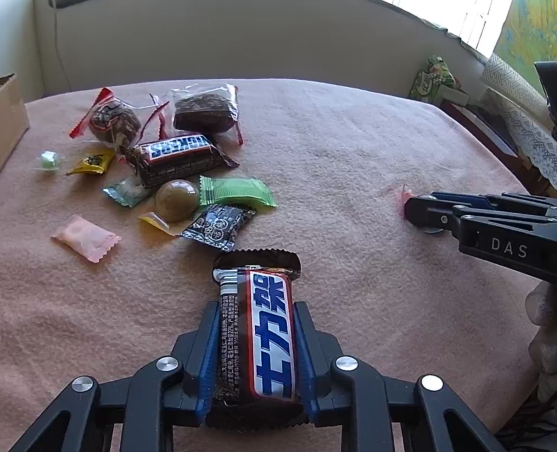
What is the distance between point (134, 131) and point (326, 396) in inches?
7.78

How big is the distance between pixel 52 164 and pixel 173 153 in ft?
0.321

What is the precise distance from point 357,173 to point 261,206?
0.092 metres

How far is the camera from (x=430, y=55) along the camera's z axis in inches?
30.62

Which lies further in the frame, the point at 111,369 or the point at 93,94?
the point at 93,94

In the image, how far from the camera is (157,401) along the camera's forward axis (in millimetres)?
58

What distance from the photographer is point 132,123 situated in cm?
17.8

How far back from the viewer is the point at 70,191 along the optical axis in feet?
0.509

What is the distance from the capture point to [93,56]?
0.515 m

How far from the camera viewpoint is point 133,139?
17.9 centimetres

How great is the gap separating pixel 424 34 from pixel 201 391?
3.560 feet

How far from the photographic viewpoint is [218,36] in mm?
600

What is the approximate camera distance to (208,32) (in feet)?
1.914

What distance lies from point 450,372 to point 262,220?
140 millimetres

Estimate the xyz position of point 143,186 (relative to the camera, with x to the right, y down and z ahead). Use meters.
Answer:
(-0.081, -0.025, 0.158)

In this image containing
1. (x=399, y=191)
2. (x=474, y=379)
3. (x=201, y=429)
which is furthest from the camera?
(x=399, y=191)

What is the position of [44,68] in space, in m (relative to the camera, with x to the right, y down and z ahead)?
(-0.599, -0.427, 0.472)

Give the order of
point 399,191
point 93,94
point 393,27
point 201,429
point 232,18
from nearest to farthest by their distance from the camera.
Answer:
point 201,429 → point 399,191 → point 93,94 → point 232,18 → point 393,27

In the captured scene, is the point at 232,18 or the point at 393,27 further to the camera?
the point at 393,27

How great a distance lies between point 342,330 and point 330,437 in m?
0.052

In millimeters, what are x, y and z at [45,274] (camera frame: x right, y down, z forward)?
(-120, 24, 110)

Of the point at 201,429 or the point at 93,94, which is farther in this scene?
the point at 93,94

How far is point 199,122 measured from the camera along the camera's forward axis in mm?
204
